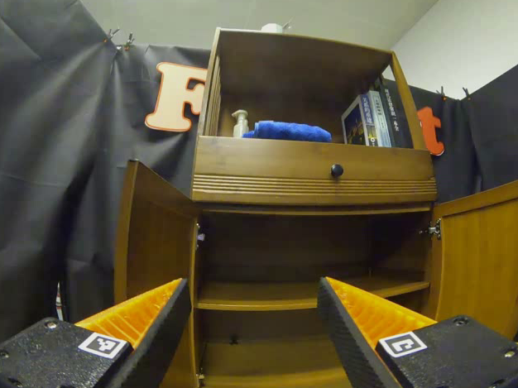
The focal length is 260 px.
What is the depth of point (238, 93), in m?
0.96
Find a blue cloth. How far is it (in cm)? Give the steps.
Location: (279, 131)
Endpoints: (254, 129), (329, 133)
Apparent span = √((329 - 254)² + (133 - 129)²) = 75 px
Real span ≈ 17.1 cm
Depth = focal length × real span / apparent span = 260 × 17.1 / 75 = 59.3 cm
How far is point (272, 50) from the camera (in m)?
0.76
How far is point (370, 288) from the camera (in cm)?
53.7
